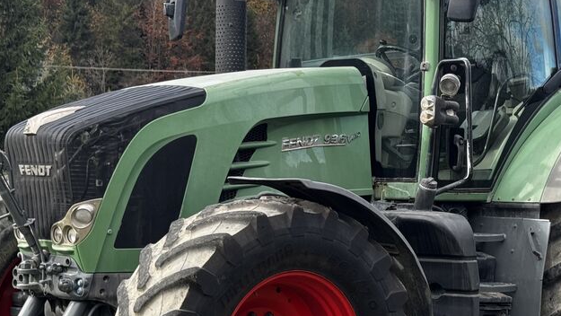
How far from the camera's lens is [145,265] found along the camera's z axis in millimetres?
4976

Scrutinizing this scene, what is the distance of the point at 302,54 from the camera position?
6769 mm

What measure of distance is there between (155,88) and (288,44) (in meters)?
1.20

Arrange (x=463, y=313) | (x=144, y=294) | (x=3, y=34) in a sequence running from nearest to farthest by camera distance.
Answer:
(x=144, y=294)
(x=463, y=313)
(x=3, y=34)

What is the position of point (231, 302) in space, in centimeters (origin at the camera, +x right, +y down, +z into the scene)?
(-21, 62, 499)

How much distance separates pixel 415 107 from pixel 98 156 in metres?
1.77

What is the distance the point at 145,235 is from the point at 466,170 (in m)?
1.81

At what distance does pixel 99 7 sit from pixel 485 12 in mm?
49138

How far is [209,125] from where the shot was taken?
5693mm

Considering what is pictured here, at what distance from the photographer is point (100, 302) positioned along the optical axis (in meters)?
5.56

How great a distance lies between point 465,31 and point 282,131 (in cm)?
123

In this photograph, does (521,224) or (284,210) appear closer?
(284,210)

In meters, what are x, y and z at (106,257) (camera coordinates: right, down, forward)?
(-0.81, 0.46, 5.51)

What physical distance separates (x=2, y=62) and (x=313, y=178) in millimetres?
30543

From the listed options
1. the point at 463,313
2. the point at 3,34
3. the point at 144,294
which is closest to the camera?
the point at 144,294

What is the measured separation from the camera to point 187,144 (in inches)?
222

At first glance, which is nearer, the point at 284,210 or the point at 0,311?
the point at 284,210

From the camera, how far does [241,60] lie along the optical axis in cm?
679

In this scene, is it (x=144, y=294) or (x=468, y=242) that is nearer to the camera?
(x=144, y=294)

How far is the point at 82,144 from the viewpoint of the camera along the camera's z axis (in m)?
5.50

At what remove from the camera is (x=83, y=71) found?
5166 centimetres

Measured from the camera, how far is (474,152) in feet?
21.2

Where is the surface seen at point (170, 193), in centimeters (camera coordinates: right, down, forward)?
(-52, 17, 564)
